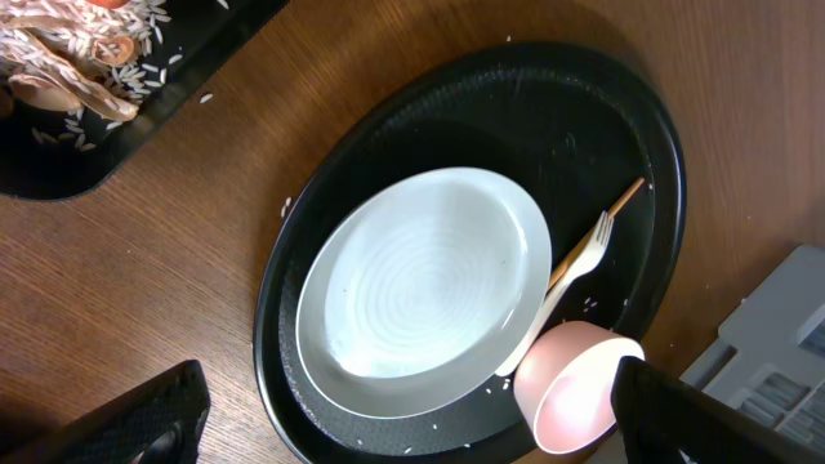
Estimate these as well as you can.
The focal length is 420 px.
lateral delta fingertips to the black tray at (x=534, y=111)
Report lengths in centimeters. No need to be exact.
8 centimeters to the right or so.
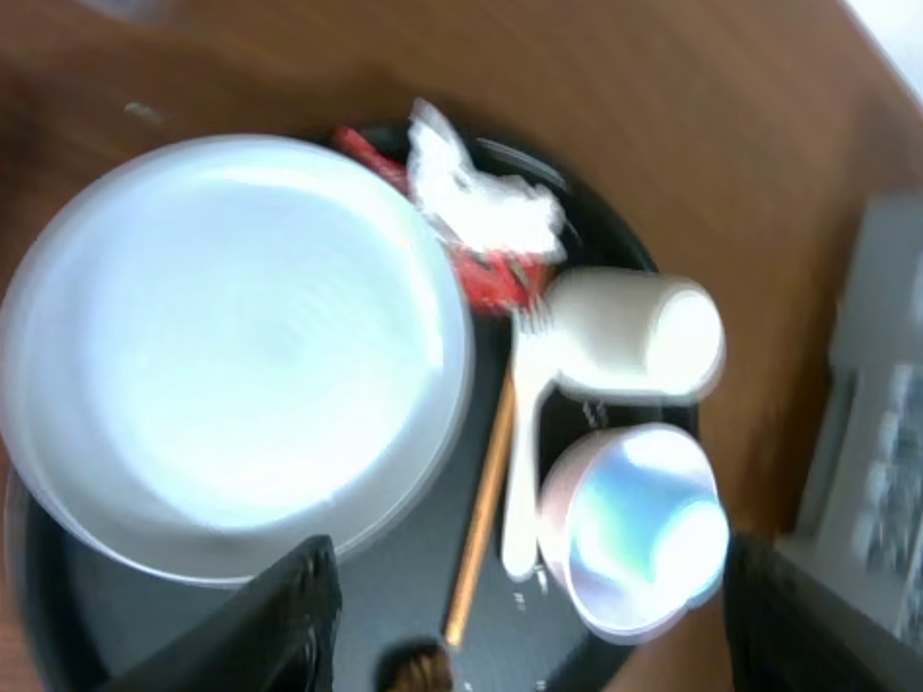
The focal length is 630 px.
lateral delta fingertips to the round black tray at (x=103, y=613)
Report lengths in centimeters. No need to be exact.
18 centimeters to the left or so.
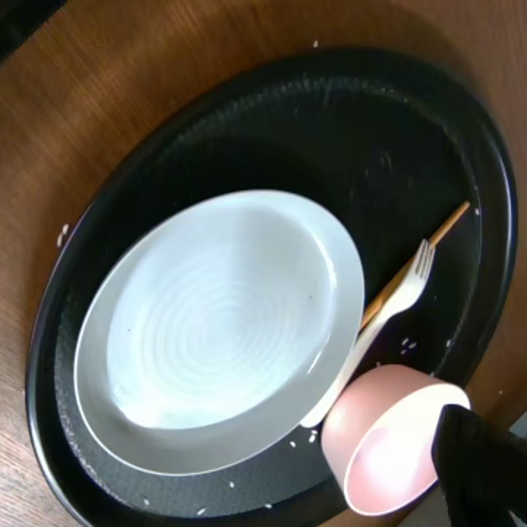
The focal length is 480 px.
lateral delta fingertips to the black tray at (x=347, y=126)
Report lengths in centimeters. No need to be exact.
8 centimeters to the right or so.
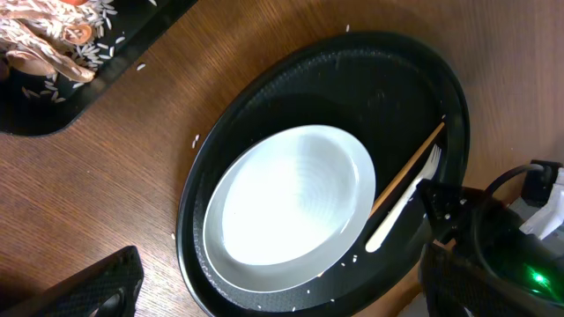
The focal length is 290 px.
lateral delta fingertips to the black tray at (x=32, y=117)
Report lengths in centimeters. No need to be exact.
15 centimeters to the left or so.
